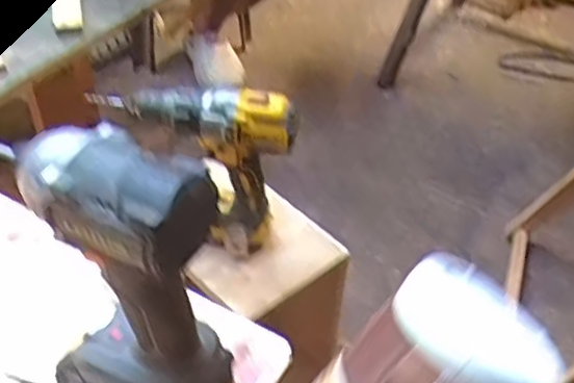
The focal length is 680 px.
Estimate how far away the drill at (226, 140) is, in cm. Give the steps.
Edges: (95, 93), (244, 257)
Physical span ≈ 29.1 cm
Span in pixels = √((244 − 95)² + (257 − 93)²) = 222 px
Distance = focal length × physical span ÷ span in pixels = 680 × 29.1 ÷ 222 = 89.1 cm
